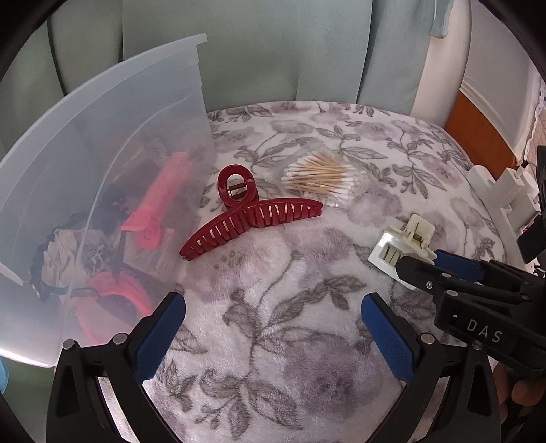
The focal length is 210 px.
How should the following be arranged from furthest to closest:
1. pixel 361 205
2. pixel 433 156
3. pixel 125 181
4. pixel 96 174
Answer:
pixel 433 156 > pixel 361 205 > pixel 125 181 > pixel 96 174

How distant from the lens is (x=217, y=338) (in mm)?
141

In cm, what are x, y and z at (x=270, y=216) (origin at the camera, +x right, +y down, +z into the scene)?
(-0.1, -1.5, 17.7)

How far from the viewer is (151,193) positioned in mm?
128

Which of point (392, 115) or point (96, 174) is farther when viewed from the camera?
point (392, 115)

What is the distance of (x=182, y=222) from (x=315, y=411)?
0.633 ft

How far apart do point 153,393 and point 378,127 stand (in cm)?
43.9

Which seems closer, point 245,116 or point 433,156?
point 433,156

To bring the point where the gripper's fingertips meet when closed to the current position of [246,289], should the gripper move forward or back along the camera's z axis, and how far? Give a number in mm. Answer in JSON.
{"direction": "forward", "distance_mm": 31}

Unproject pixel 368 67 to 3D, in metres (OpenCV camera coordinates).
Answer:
(0.155, -0.269, 0.230)

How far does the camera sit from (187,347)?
5.41 inches

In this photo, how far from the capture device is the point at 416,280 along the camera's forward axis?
0.374 feet

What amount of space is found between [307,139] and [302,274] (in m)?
0.189

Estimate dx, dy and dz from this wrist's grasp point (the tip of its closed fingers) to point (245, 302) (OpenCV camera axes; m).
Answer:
(-0.020, 0.018, 0.025)

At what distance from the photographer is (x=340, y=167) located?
0.628 feet

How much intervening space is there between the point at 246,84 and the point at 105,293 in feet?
1.125

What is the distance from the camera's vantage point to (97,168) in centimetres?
7.0

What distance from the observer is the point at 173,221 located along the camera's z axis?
167 mm

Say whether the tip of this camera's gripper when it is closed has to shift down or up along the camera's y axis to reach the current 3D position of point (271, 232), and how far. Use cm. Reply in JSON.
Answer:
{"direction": "up", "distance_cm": 3.6}

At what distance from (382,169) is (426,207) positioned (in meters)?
0.071

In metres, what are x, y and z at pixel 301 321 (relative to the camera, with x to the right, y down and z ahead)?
(0.022, 0.064, 0.144)

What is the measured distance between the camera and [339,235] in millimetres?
179

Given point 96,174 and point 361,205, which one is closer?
point 96,174

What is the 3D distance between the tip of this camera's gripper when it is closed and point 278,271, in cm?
3.8

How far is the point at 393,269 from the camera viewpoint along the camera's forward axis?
146 millimetres

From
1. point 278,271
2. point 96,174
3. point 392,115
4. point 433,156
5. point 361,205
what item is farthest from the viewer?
point 392,115

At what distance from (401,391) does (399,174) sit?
0.755 feet
